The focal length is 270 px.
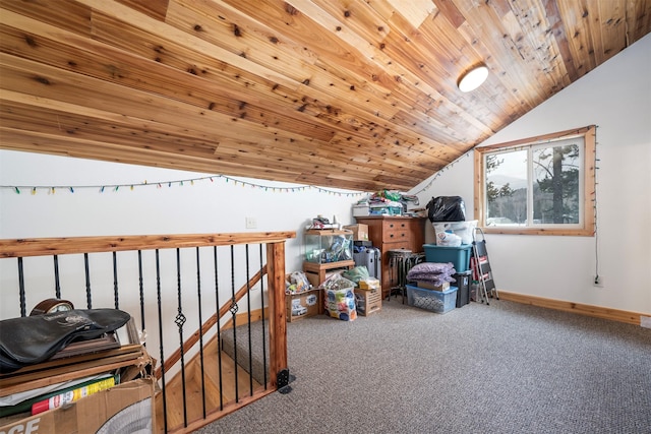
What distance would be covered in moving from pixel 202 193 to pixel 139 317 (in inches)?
46.7

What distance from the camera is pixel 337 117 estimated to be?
2.27 meters

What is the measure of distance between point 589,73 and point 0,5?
4.51 m

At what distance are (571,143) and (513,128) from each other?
61 centimetres

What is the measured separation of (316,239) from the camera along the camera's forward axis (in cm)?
326

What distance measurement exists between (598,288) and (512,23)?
9.07 ft

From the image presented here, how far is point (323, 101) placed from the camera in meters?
2.05

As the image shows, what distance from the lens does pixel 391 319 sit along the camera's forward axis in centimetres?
276

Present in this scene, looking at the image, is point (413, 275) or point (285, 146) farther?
point (413, 275)

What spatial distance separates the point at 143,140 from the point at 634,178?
438cm

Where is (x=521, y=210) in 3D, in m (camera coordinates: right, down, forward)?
(2.49, -0.08, 3.39)

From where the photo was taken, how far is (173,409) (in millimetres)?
2273

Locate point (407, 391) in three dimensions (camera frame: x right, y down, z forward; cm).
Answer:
(49, 105, 161)

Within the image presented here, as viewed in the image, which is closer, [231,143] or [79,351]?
[79,351]

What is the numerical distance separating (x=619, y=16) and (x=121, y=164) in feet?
14.0

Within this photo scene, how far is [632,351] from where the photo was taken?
81.3 inches

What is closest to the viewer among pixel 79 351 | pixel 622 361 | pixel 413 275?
pixel 79 351

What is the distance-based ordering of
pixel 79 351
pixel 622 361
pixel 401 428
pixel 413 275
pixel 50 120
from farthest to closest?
pixel 413 275 > pixel 622 361 > pixel 50 120 > pixel 401 428 > pixel 79 351

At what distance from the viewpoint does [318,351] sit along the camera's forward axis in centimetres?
212

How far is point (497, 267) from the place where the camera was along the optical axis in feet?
11.4

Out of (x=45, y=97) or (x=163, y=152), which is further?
(x=163, y=152)

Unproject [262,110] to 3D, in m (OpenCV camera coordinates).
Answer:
(-0.46, -0.78, 1.96)

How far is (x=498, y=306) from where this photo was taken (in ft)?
10.4
